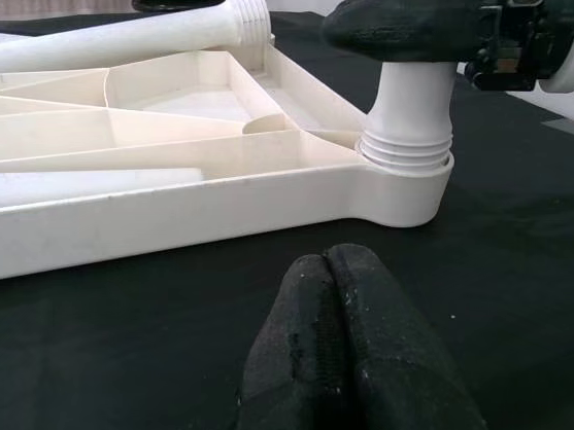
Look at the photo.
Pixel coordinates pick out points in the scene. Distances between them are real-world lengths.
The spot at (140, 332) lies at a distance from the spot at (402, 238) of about 14.2 cm.
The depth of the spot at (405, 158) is 21.8 cm.
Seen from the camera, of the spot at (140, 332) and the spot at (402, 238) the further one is the spot at (402, 238).
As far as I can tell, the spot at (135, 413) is 14.4 cm from the camera.
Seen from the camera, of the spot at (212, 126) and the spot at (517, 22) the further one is the spot at (212, 126).
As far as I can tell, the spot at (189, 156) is 23.4 cm from the camera.
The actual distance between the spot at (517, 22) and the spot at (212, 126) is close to 16.4 cm.
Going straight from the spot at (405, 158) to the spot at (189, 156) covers 11.8 cm.
